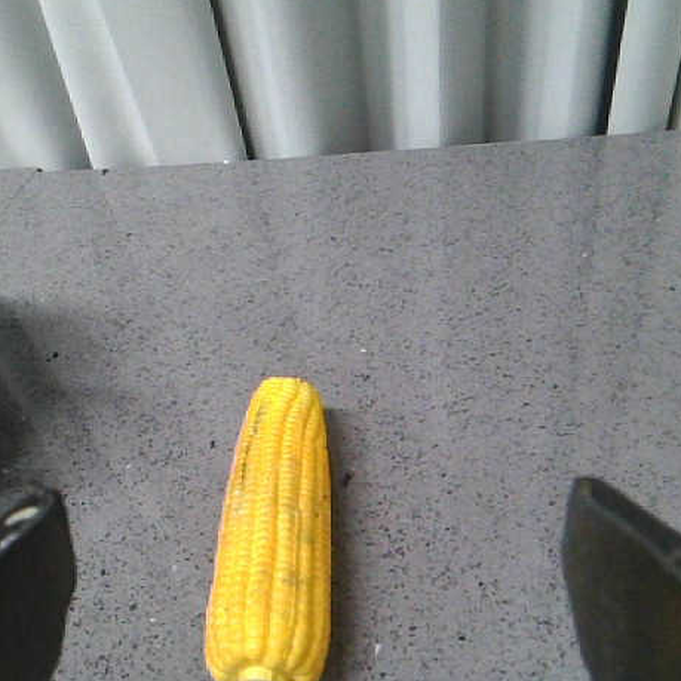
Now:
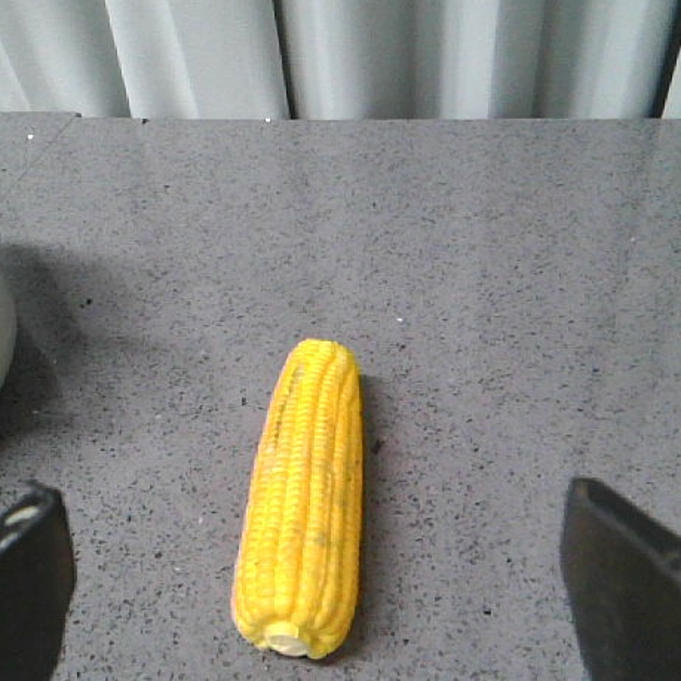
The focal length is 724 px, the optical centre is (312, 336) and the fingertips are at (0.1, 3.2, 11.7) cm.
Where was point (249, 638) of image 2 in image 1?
out of view
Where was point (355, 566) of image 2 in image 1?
[326, 602]
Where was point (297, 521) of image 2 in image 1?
[265, 562]
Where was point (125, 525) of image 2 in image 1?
[99, 580]
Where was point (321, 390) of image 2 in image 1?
[285, 428]
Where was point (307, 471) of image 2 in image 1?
[274, 510]
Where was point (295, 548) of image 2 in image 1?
[264, 590]
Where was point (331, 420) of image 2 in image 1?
[296, 457]
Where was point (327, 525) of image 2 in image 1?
[296, 564]
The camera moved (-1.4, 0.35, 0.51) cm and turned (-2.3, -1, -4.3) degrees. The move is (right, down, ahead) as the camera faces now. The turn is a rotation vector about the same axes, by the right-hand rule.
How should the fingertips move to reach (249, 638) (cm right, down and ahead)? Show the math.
Same point in image 1: out of view, so can't triangulate
Depth ≈ 28.5 cm
Right of the camera = (x − centre x) × depth / focal length = (249 − 312) × 28.5 / 724 = -2.5 cm
Down from the camera = (y − centre y) × depth / focal length = (638 − 336) × 28.5 / 724 = 11.9 cm
From the fingertips = (right, down, depth) − fingertips = (-2.5, 11.9, 28.5) − (0.1, 3.2, 11.7) = (-2.6, 8.7, 16.8) cm
Is that point where the fingertips would close? no
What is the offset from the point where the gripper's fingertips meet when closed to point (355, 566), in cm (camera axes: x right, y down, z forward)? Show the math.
Same point in image 1: (326, 602)
Lens distortion: small
Corrected for the turn = (326, 602) rotated by (2.3, 1, 4.3) degrees = (320, 570)
Parallax in x = 320 − 355 = -35 px
Pixels from centre = 320 − 312 = 8 px
Depth = (focal length × move right − pixels from centre × move ahead) / parallax = (724 × (-1.4) − 8 × 0.51) / (-35) = (-1013.6 − 4.08) / (-35) = -1017.68 / (-35) = 29.1 cm
Right of the camera = (x − centre x) × depth / focal length = (355 − 312) × 29.1 / 724 = 1.7 cm
Down from the camera = (y − centre y) × depth / focal length = (566 − 336) × 29.1 / 724 = 9.2 cm
From the fingertips = (right, down, depth) − fingertips = (1.7, 9.2, 29.1) − (0.1, 3.2, 11.7) = (1.6, 6.0, 17.4) cm
Is that point where the fingertips would close? no
